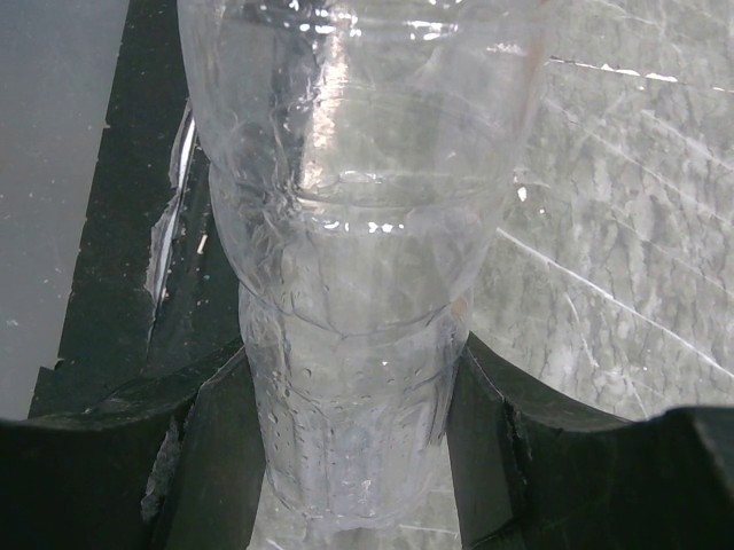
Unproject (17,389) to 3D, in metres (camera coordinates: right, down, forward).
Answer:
(-0.209, 0.068, 0.261)

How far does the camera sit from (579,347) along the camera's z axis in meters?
0.26

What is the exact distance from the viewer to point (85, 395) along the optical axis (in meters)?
0.26

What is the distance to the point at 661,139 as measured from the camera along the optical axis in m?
0.27

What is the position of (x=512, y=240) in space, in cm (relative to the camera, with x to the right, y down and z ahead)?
(8.0, -1.9, 26.4)

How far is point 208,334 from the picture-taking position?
26.3cm

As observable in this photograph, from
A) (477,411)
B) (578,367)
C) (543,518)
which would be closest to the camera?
(543,518)

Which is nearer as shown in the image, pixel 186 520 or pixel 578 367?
pixel 186 520

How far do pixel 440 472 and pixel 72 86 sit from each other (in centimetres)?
31.7

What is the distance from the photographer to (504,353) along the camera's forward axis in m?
0.26

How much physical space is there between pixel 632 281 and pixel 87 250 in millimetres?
321

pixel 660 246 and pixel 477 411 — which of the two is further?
pixel 660 246

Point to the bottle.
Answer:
(357, 276)

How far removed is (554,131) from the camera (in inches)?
10.51

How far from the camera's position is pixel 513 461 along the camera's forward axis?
6.7 centimetres

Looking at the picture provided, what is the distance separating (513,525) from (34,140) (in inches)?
12.70

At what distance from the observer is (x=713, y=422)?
33 mm

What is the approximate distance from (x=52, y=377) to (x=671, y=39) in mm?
419
